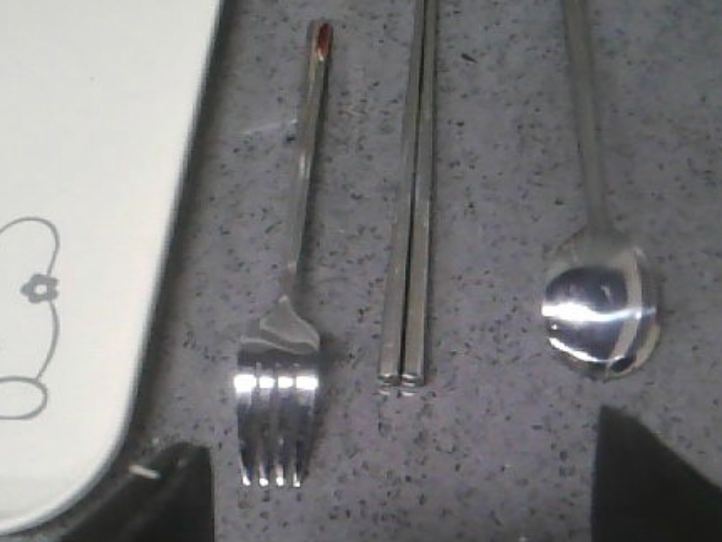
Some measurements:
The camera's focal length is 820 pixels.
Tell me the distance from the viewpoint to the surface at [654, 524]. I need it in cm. 9.3 centimeters
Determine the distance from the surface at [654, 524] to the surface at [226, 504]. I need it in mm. 164 millimeters
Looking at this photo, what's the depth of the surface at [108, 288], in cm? 27.1 centimeters
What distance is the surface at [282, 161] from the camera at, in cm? 29.6 centimeters
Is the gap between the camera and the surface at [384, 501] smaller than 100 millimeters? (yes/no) no
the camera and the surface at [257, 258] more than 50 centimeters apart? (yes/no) no
